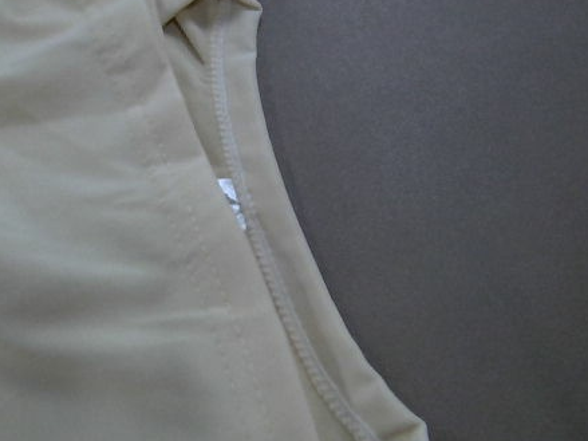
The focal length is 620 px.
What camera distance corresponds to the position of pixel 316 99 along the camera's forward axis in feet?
0.69

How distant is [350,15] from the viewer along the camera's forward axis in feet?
0.74

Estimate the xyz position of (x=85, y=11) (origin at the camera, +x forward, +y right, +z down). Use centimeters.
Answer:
(21.7, -7.3, -7.3)

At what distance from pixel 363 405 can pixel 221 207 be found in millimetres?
72

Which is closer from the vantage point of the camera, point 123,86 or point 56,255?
point 56,255

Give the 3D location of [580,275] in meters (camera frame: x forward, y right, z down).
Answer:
(0.187, 0.085, 0.016)

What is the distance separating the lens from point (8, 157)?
19.3cm

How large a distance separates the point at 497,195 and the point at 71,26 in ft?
0.50

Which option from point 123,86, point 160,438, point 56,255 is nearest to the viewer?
point 160,438

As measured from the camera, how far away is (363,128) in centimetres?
20.7

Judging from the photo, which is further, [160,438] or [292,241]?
[292,241]

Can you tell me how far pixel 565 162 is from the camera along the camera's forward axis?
0.20m

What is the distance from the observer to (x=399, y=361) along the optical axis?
0.18 meters

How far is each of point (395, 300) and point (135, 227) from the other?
8.1 cm

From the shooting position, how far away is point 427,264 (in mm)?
188

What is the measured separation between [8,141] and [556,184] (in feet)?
0.57

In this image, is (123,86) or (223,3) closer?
(123,86)

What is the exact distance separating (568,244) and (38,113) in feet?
0.56

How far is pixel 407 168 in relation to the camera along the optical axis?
0.20 metres

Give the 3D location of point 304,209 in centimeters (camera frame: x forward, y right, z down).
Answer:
(19.6, 0.3, -0.3)

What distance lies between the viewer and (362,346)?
17.9 centimetres

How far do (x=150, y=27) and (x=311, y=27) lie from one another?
0.06 meters

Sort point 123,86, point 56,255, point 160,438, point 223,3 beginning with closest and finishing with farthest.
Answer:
point 160,438
point 56,255
point 123,86
point 223,3
